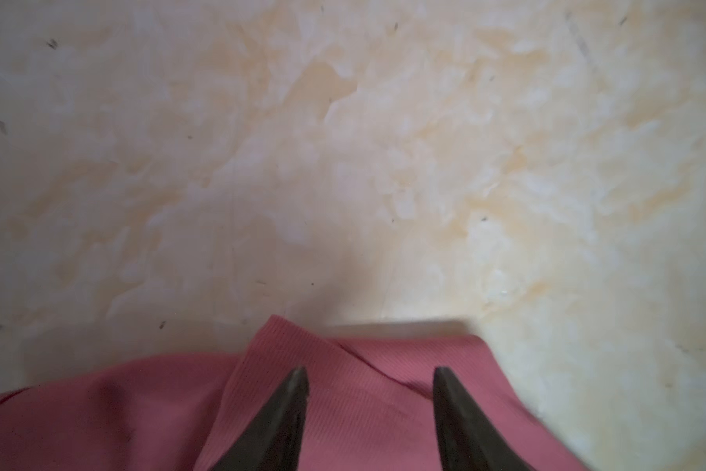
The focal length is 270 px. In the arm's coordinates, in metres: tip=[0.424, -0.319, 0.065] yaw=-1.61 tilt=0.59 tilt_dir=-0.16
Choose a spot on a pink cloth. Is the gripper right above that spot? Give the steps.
Pink cloth: at (160, 413)
Where the gripper would land: (359, 348)
Offset right in the image ≈ -0.097 m
Offset up in the image ≈ -0.027 m
Image right, in the arm's axes = (cos(yaw), sin(yaw)) = (cos(-1.61), sin(-1.61)) = (-0.039, -0.999)
Image up, in the arm's axes = (-sin(yaw), cos(yaw)) = (0.999, -0.039)
Move = offset right · image right + offset up · image up = -0.097 · (-0.039, -0.999) + (-0.027) · (0.999, -0.039) = (-0.023, 0.098) m
New position = tip + move = (0.424, -0.319) + (-0.023, 0.098) = (0.401, -0.221) m
Length of the move = √((-0.023)² + 0.098²) = 0.101 m
Lined up (within 0.02 m)? 0.101 ≥ 0.02, so no
